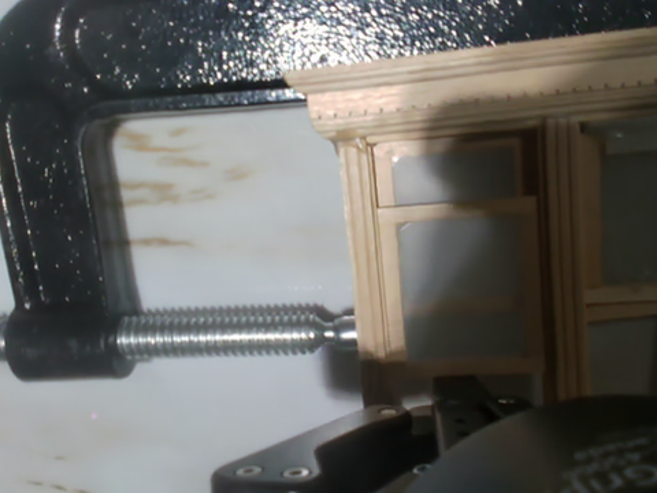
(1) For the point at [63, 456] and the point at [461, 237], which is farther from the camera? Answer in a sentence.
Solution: The more distant is the point at [63, 456].
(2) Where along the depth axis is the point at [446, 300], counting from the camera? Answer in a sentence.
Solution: The depth is 20.9 cm.
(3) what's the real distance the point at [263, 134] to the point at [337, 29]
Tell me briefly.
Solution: ~4.5 cm
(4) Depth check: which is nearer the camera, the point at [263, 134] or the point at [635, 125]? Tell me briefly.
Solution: The point at [635, 125].
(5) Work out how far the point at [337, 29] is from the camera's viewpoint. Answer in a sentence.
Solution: That's 19.7 cm.
